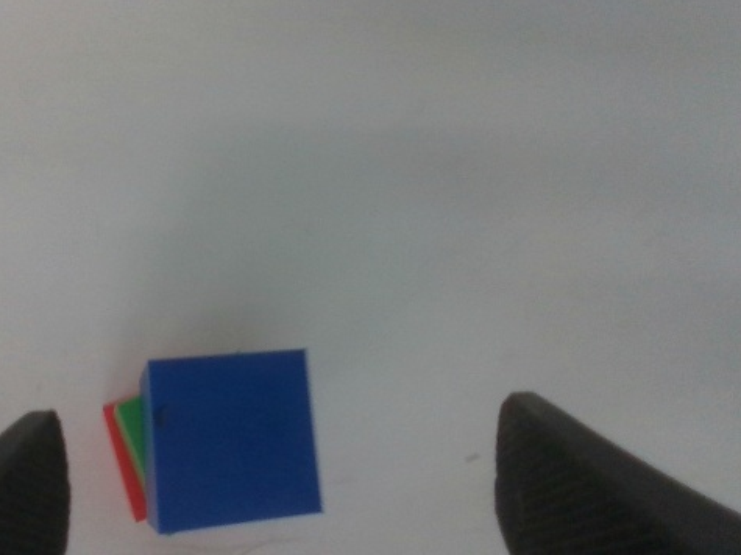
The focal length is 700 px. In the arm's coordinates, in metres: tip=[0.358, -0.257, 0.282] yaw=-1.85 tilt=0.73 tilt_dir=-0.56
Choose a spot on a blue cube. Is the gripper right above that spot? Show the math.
Blue cube: pixel (234, 438)
Spot straight below the gripper: (210, 474)
Gap right in the image ≈ 0.007 m
Gap up in the image ≈ 0.010 m
Image right, in the arm's axes = (cos(yaw), sin(yaw)) = (cos(-1.85), sin(-1.85)) = (-0.276, -0.961)
Image up, in the arm's axes = (-sin(yaw), cos(yaw)) = (0.961, -0.276)
Move = gap right × image right + gap up × image up = 0.007 × (-0.276, -0.961) + 0.010 × (0.961, -0.276) = (0.008, -0.009) m
Target = tip + move = (0.358, -0.257) + (0.008, -0.009) = (0.366, -0.266) m
Length of the move = √(0.008² + (-0.009)²) = 0.012 m
Lined up (within 0.02 m)? 0.012 < 0.02, so yes
